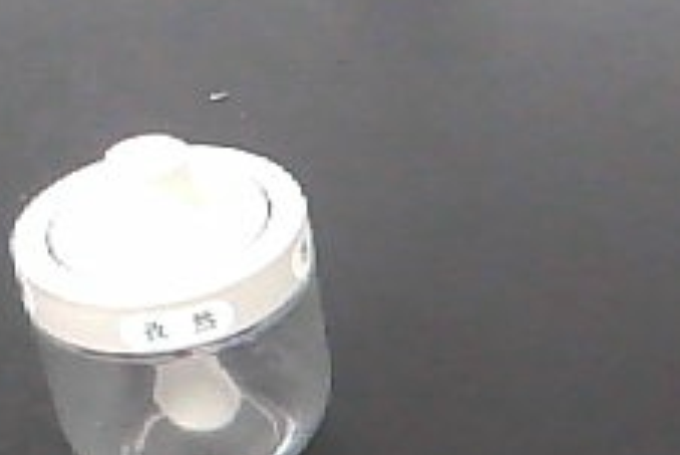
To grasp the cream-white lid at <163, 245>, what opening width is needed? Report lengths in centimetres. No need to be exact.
8

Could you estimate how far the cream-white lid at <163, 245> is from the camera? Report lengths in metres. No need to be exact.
0.40

